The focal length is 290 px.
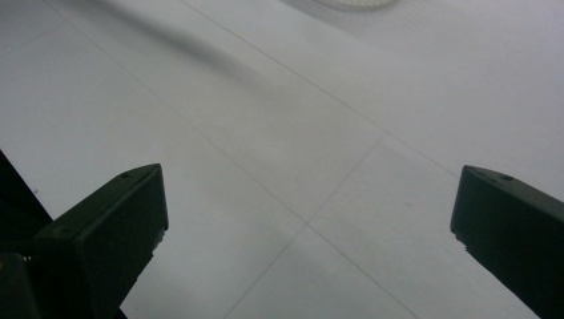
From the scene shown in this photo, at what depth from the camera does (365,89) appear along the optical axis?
23.3cm

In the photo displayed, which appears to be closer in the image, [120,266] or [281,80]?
[120,266]

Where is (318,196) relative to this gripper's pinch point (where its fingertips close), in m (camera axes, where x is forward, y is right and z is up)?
(0.080, 0.016, -0.018)

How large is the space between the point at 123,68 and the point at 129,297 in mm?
186

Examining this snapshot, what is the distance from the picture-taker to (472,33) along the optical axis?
0.259 meters

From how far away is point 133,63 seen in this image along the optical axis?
25.2 centimetres

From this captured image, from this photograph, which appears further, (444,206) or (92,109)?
(92,109)

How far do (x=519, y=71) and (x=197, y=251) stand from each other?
28.7cm

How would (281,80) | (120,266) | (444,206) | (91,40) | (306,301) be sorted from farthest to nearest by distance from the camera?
1. (91,40)
2. (281,80)
3. (444,206)
4. (306,301)
5. (120,266)

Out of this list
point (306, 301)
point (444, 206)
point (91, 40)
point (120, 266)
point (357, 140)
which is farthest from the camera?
point (91, 40)

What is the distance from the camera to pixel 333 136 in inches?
8.41

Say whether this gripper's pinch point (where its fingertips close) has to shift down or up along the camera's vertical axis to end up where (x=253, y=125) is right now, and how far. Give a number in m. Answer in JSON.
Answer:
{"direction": "up", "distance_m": 0.032}

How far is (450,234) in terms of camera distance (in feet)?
0.585

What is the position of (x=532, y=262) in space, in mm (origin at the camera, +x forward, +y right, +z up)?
(66, 58, -24)

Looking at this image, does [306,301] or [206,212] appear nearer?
[306,301]

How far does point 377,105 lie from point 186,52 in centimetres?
17.0

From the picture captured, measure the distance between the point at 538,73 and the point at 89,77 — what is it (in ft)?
1.231

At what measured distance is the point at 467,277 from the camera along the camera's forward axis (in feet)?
0.548

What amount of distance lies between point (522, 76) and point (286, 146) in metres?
0.203

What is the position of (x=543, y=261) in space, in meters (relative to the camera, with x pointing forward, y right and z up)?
(0.064, 0.058, -0.023)

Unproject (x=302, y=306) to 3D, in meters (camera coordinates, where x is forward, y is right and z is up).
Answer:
(0.163, 0.012, -0.083)

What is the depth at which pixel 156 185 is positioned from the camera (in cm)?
8.4

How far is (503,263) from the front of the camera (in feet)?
0.242

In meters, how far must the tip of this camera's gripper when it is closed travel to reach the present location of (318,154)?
0.097

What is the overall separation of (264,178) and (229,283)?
0.228ft

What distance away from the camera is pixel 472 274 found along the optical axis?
0.550 ft

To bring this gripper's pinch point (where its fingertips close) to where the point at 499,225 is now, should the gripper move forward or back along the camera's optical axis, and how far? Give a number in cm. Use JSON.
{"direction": "back", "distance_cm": 3.8}
